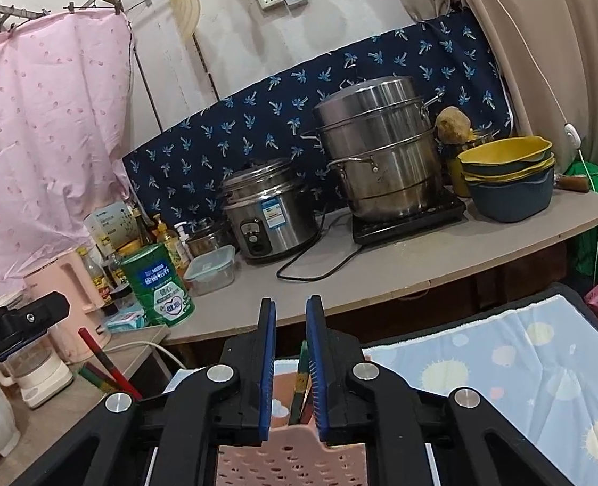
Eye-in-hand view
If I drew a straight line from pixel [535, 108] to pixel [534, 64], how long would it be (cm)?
14.2 centimetres
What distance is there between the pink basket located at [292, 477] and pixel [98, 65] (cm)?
140.0 centimetres
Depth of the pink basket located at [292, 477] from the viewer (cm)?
22.7 centimetres
